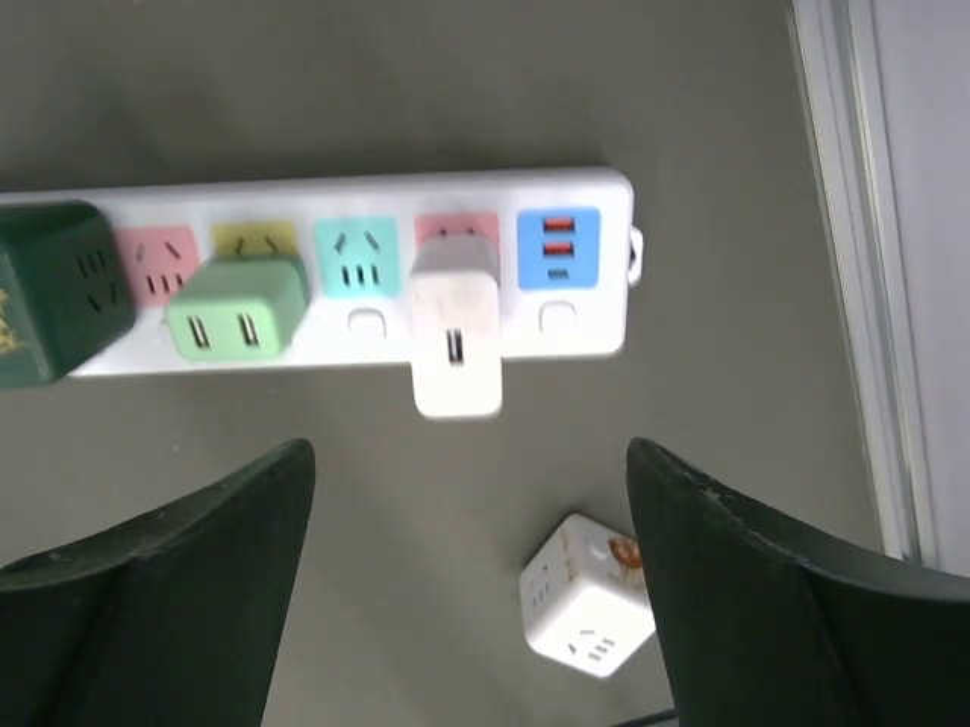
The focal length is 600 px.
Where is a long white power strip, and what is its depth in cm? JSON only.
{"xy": [561, 230], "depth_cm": 24.8}
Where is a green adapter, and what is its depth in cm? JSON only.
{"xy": [240, 309], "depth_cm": 21.0}
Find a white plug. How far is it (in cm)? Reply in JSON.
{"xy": [587, 614], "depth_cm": 30.4}
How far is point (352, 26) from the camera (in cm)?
23.7
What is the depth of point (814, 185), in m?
0.271
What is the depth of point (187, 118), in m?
0.250
